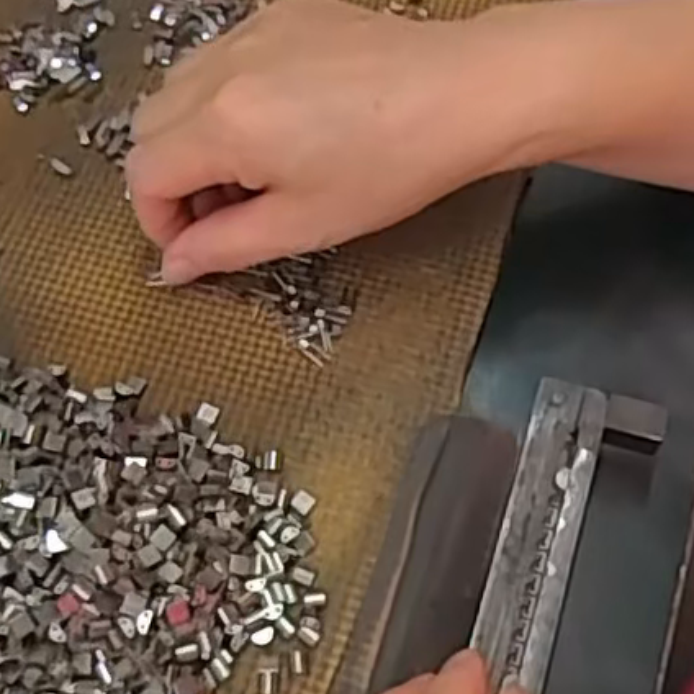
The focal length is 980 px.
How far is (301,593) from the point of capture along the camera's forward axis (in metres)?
0.298

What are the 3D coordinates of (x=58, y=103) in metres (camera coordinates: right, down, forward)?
(-0.118, -0.099, 0.397)

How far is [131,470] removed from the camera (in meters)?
0.305

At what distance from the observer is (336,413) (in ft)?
1.090

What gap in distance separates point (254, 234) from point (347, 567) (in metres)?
0.111

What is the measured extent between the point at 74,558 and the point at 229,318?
0.105 metres

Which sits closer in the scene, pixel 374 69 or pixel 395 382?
pixel 374 69

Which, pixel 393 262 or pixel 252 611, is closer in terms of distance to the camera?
pixel 252 611

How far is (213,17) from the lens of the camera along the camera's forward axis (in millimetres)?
415

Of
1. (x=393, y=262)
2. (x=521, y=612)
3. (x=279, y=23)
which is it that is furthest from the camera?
(x=393, y=262)

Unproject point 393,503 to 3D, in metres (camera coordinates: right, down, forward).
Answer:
(0.015, 0.051, 0.316)

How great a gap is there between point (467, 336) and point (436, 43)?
9.9cm

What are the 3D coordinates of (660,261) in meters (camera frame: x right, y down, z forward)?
(0.118, -0.032, 0.380)

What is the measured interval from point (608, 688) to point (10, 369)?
22.3 cm

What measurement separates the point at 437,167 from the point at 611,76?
0.188 ft

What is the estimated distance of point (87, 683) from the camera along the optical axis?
0.910ft

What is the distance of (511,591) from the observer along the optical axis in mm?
280

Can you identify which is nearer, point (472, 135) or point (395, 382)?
point (472, 135)

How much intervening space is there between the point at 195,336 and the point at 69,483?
7.7 cm

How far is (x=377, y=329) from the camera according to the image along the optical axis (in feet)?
1.137

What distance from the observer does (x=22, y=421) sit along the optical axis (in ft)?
1.023

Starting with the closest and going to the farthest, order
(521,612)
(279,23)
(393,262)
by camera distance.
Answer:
(521,612) < (279,23) < (393,262)

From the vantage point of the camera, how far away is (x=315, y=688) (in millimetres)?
286
